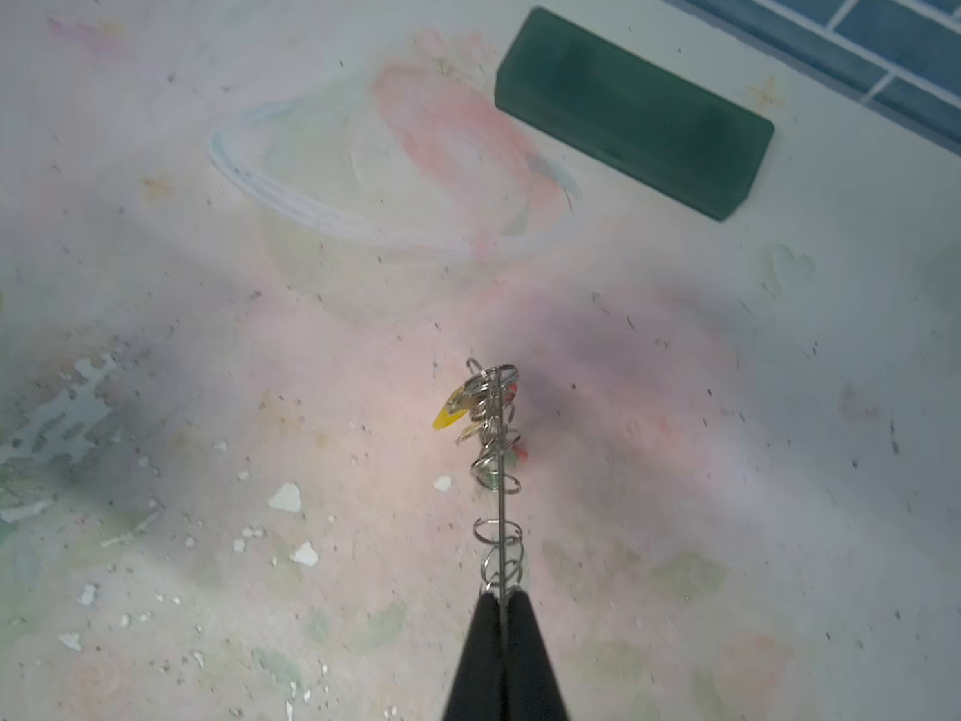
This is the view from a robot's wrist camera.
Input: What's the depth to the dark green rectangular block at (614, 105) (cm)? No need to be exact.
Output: about 31 cm
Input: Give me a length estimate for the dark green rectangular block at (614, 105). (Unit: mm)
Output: about 195 mm
